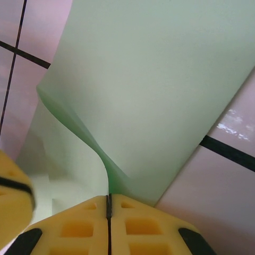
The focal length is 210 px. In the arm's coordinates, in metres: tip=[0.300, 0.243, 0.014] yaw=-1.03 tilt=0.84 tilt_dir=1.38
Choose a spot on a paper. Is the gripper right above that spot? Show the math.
Paper: pixel (163, 90)
Spot straight below the gripper: (116, 204)
Error right in the image ~ 0.027 m
Error up in the image ~ 0.048 m
Image right, in the arm's axes = (cos(yaw), sin(yaw)) = (cos(-1.03), sin(-1.03)) = (0.515, -0.857)
Image up, in the arm's axes = (-sin(yaw), cos(yaw)) = (0.857, 0.515)
Move = error right * image right + error up * image up = 0.027 * (0.515, -0.857) + 0.048 * (0.857, 0.515) = (0.055, 0.002) m
New position = tip + move = (0.300, 0.243) + (0.055, 0.002) = (0.355, 0.245) m
Length of the move = sqrt(0.055**2 + 0.002**2) = 0.055 m
Lined up (within 0.02 m)? 0.055 >= 0.02, so no
